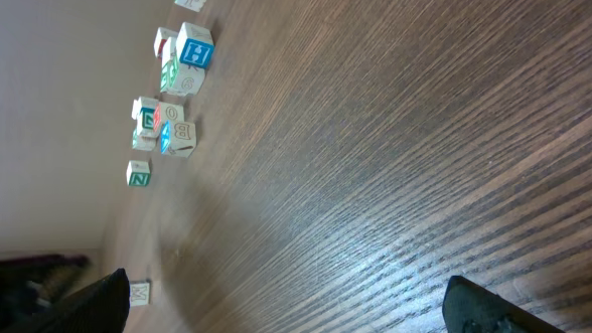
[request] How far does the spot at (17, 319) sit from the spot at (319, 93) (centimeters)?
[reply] 35.9 cm
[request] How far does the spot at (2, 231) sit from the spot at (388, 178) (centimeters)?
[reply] 103.8 cm
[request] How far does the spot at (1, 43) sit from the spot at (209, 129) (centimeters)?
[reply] 41.1 cm
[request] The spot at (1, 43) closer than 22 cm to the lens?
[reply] no
